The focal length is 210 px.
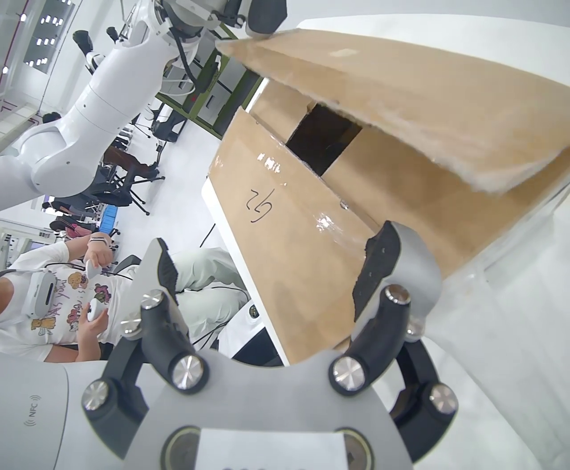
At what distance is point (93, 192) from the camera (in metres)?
2.776

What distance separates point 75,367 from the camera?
319mm

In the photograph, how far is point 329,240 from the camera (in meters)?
0.161

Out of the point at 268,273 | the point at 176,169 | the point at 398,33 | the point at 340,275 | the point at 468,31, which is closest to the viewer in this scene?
the point at 340,275

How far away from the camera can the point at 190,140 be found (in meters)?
2.590

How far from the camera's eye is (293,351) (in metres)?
0.165

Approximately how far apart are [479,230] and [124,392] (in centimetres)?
16.9

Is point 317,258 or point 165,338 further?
point 317,258

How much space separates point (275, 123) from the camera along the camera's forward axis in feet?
0.812

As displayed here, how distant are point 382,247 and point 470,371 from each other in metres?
0.232

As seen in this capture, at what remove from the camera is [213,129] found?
5.665ft

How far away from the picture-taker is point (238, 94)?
66.38 inches

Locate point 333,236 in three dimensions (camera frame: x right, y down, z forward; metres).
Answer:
(0.043, 0.006, 0.159)

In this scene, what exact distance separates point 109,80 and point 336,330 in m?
0.439

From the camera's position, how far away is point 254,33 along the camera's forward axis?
0.763 feet

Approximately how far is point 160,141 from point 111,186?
98.1 centimetres

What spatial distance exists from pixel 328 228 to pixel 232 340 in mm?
776

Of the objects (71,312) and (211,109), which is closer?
(71,312)

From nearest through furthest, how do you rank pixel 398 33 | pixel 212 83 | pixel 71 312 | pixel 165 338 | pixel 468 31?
pixel 165 338, pixel 468 31, pixel 398 33, pixel 71 312, pixel 212 83

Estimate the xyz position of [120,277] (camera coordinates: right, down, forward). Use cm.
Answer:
(-67.3, 21.4, 90.4)

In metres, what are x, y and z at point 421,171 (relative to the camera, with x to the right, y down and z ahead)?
(0.094, -0.037, 0.130)

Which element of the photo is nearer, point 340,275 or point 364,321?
point 364,321

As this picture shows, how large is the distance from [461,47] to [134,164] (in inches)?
132.87
